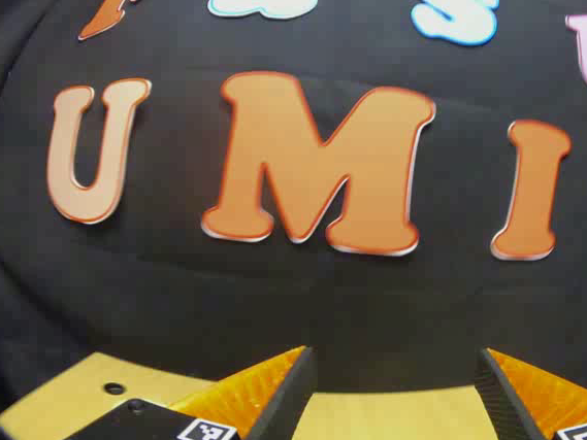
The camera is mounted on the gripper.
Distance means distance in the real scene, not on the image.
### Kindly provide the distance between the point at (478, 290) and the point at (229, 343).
Roughly 50.4 cm

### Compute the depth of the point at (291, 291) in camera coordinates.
Roughly 59.5 cm

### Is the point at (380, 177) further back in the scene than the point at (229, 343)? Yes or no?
No

